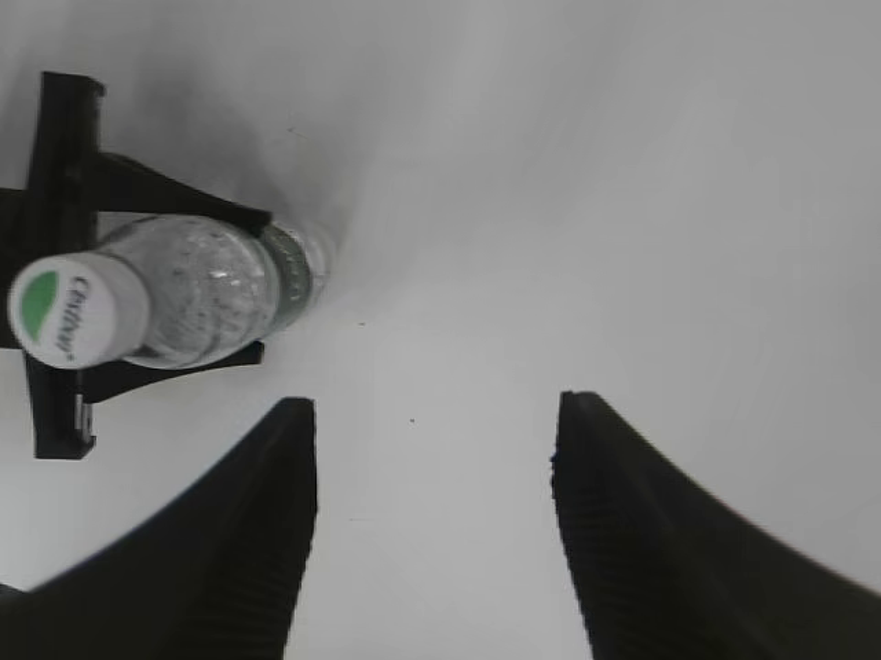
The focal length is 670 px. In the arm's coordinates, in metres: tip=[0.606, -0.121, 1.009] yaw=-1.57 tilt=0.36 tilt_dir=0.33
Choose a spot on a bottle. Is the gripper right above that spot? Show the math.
Bottle: at (222, 289)
Where the gripper would land: (482, 315)
Error right in the picture ≈ -0.095 m
Error up in the picture ≈ 0.019 m
Picture right, in the arm's axes = (cos(yaw), sin(yaw)) = (cos(-1.57), sin(-1.57)) = (0.001, -1.000)
Picture up, in the arm's axes = (-sin(yaw), cos(yaw)) = (1.000, 0.001)
Move = error right × picture right + error up × picture up = -0.095 × (0.001, -1.000) + 0.019 × (1.000, 0.001) = (0.019, 0.095) m
New position = tip + move = (0.606, -0.121) + (0.019, 0.095) = (0.625, -0.026) m
Length of the move = √(0.019² + 0.095²) = 0.097 m
Lined up (within 0.02 m)? 0.097 ≥ 0.02, so no
